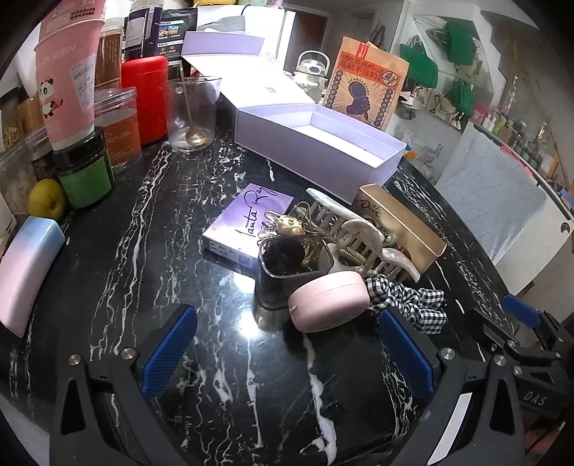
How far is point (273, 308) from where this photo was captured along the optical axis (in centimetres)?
15.0

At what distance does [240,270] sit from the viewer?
168 millimetres

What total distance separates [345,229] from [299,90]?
1.366 feet

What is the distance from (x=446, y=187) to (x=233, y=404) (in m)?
1.015

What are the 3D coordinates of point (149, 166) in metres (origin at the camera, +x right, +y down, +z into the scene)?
(-0.187, -0.104, 0.246)

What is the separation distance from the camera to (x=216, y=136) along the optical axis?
337mm

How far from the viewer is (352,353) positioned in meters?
0.137

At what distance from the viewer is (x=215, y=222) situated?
6.91 inches

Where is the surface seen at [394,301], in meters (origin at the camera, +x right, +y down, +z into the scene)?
(0.077, 0.042, 0.141)

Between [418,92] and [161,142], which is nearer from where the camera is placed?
[161,142]

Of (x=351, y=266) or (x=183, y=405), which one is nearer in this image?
(x=183, y=405)

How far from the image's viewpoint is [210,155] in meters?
0.286

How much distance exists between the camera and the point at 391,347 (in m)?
0.090

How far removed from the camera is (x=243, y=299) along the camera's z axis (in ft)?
0.499

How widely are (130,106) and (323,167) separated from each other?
26.8 cm

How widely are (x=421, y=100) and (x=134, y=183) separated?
2457 millimetres

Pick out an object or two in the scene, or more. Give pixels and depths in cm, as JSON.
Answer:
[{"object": "pink round case", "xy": [328, 301], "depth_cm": 11.1}]

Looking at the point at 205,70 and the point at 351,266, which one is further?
the point at 205,70
